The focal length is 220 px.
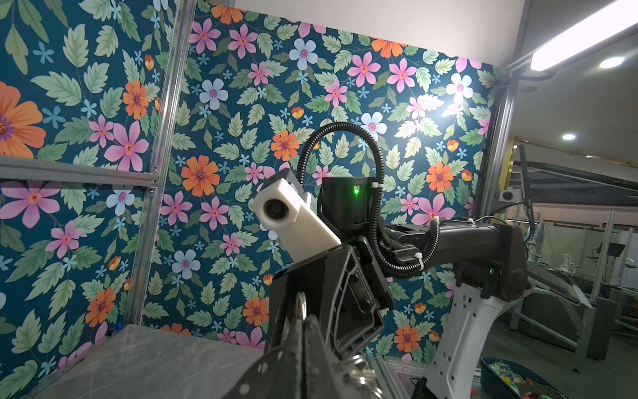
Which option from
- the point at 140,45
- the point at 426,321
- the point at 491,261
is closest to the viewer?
the point at 491,261

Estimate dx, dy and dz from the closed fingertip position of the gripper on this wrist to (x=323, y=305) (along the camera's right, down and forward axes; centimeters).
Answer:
(1.3, 1.6, 5.9)

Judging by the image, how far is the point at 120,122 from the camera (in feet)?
1.751

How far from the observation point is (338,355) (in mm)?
149

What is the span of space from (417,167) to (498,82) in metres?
0.364

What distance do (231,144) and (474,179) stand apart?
0.788 metres

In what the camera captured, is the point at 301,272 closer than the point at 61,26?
Yes

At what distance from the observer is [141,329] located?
2.055 feet

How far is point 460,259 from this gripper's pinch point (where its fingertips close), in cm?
34.2

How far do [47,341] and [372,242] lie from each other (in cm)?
66.9

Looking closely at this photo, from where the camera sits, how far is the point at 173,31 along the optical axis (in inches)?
26.11

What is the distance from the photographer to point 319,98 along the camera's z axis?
702 mm

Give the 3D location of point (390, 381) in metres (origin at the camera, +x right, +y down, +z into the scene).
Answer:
(0.241, 0.471, 0.627)

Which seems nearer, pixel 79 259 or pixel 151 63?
pixel 79 259

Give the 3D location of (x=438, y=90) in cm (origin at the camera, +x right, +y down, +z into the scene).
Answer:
(42.4, -33.4, 71.1)

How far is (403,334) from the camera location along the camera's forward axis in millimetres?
736

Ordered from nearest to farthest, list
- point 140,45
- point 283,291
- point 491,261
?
point 283,291
point 491,261
point 140,45

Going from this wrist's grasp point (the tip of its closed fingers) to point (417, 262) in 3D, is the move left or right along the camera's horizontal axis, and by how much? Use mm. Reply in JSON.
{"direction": "right", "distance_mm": 140}

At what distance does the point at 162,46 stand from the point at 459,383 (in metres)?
1.001

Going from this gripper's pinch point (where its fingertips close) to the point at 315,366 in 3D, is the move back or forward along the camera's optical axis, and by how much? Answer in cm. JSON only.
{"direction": "back", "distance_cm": 2.7}

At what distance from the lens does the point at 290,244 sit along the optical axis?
0.720 feet

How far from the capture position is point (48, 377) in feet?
1.487

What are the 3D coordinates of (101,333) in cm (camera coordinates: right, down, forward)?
(-53.7, 32.4, 58.6)

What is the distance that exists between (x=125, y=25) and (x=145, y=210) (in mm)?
434

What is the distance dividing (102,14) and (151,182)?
1.180 feet

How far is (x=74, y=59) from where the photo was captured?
408 millimetres

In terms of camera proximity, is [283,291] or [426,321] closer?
[283,291]
